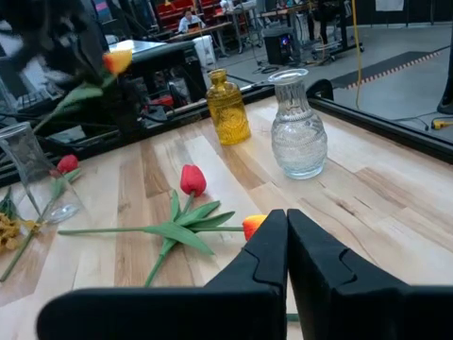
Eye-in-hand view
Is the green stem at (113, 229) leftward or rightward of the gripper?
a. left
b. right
a. left
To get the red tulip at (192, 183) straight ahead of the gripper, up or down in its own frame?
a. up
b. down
b. down
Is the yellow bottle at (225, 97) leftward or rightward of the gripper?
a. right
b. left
b. left
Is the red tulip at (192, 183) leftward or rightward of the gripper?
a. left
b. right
a. left
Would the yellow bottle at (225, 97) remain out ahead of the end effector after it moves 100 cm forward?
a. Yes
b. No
b. No
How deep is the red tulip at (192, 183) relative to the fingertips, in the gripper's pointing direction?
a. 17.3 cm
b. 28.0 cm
b. 28.0 cm
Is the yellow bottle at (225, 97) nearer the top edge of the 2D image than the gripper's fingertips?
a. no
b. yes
b. yes
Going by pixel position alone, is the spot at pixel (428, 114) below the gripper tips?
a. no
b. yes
a. no
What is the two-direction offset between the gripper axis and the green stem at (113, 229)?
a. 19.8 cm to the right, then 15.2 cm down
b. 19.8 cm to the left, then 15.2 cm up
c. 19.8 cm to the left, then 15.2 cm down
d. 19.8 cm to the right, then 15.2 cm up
c. 19.8 cm to the left, then 15.2 cm down
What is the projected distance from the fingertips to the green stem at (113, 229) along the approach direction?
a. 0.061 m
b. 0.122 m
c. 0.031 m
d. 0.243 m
d. 0.243 m
